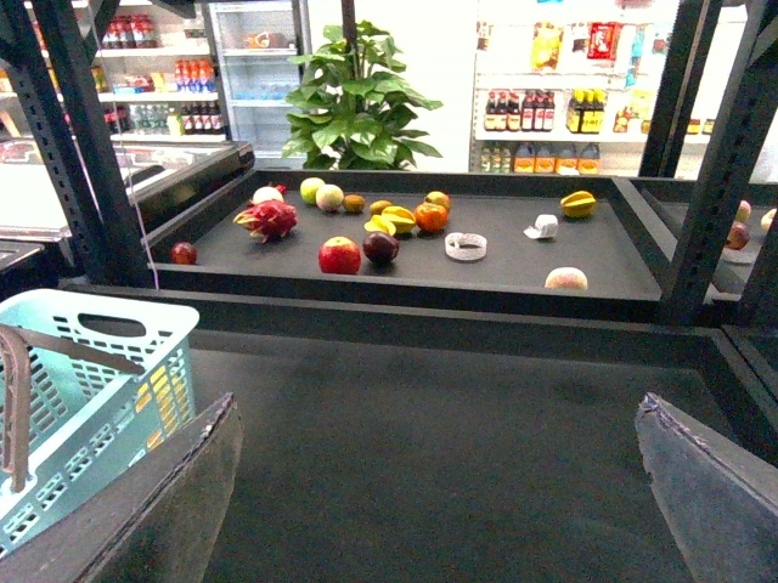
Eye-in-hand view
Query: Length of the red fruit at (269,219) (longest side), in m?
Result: around 0.142 m
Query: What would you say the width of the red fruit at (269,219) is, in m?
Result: around 0.095 m
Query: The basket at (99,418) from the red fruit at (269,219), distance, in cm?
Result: around 84.5 cm
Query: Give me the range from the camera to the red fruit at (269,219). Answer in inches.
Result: around 48.9 in
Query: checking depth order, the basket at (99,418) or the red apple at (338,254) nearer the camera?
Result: the basket
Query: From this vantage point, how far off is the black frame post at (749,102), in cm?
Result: around 59.1 cm
